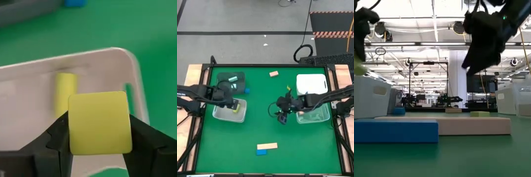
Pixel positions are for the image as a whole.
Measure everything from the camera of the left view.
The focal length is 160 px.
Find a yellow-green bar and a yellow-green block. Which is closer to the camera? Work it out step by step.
Yellow-green bar: at (64, 91), depth ≈ 20.4 cm
Yellow-green block: at (99, 122), depth ≈ 7.7 cm
Compare the depths: 7.7 < 20.4
Closer: yellow-green block
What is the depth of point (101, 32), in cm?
25.0
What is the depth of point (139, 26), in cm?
27.0
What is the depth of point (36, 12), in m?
0.200
